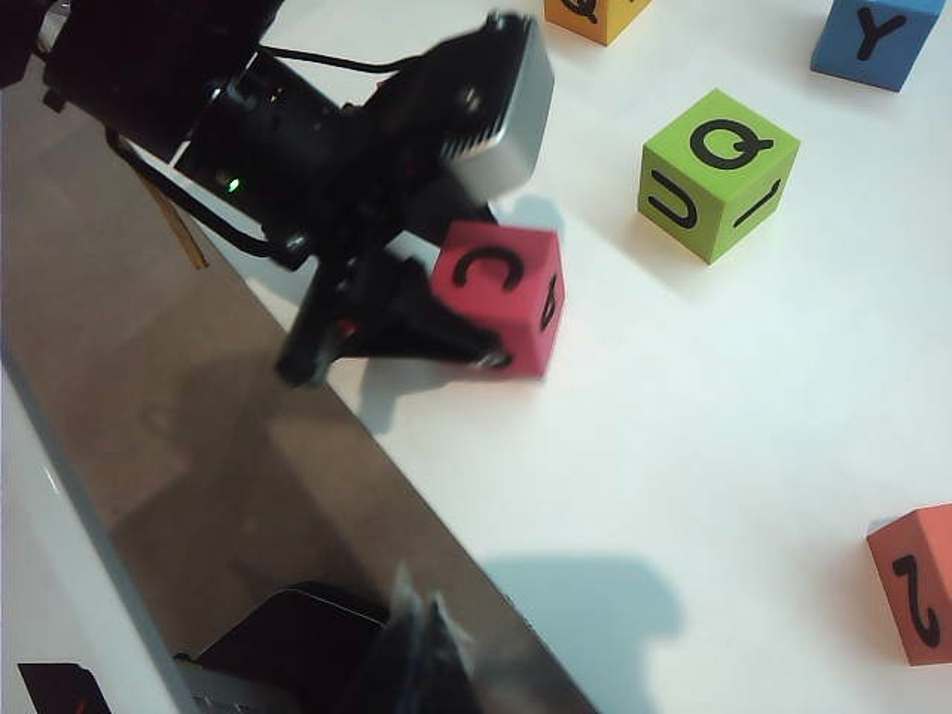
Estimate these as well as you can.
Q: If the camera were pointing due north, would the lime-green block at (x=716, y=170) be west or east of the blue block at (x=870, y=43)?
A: West
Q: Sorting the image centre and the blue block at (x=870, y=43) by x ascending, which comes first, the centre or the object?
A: The centre
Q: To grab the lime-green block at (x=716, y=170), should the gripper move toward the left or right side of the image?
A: Right
